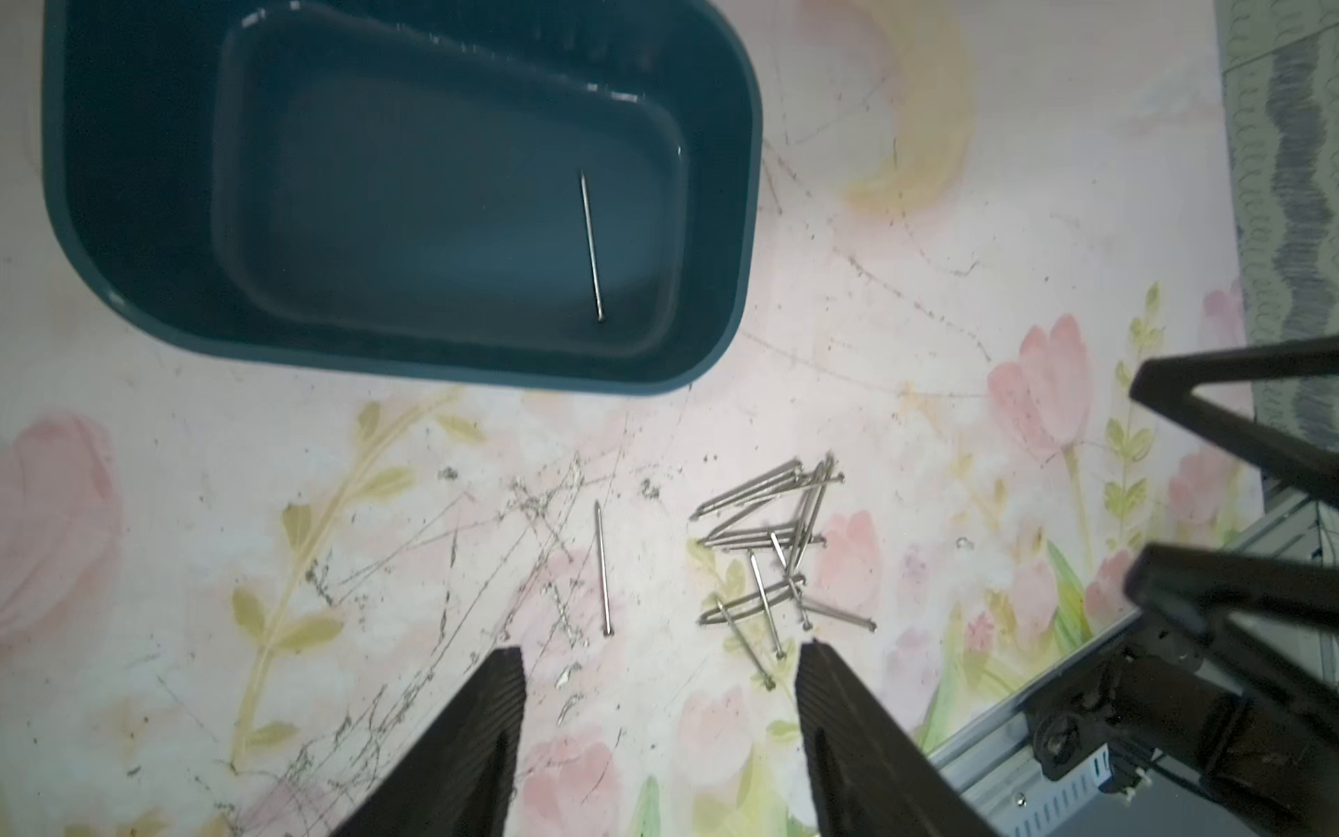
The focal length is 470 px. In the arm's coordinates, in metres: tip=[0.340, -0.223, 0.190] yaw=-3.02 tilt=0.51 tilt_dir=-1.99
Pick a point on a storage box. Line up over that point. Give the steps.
Storage box: at (130, 183)
Going straight down, the gripper lands at: (573, 490)
Error right in the picture: about -0.159 m
Error up in the picture: about 0.122 m
Picture right, in the arm's axes = (cos(yaw), sin(yaw)) = (cos(-3.02), sin(-3.02)) = (-0.993, -0.121)
Picture up, in the arm's axes = (-sin(yaw), cos(yaw)) = (0.121, -0.993)
Move = error right * picture right + error up * picture up = -0.159 * (-0.993, -0.121) + 0.122 * (0.121, -0.993) = (0.173, -0.102) m
Goal = tip + move = (0.340, -0.223) + (0.173, -0.102) = (0.513, -0.325) m
Distance to move = sqrt(0.173^2 + (-0.102)^2) = 0.201 m
Lined up before moving (within 0.02 m)? 0.201 >= 0.02, so no
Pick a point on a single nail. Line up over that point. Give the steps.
Single nail: at (601, 556)
Going straight down, the gripper lands at: (573, 490)
Error right in the picture: about 0.016 m
Error up in the picture: about -0.037 m
Picture right, in the arm's axes = (cos(yaw), sin(yaw)) = (cos(-3.02), sin(-3.02)) = (-0.993, -0.121)
Picture up, in the arm's axes = (-sin(yaw), cos(yaw)) = (0.121, -0.993)
Move = error right * picture right + error up * picture up = 0.016 * (-0.993, -0.121) + (-0.037) * (0.121, -0.993) = (-0.020, 0.035) m
Goal = tip + move = (0.340, -0.223) + (-0.020, 0.035) = (0.320, -0.188) m
Distance to move = sqrt((-0.020)^2 + 0.035^2) = 0.040 m
Lined up before moving (within 0.02 m)? 0.040 >= 0.02, so no
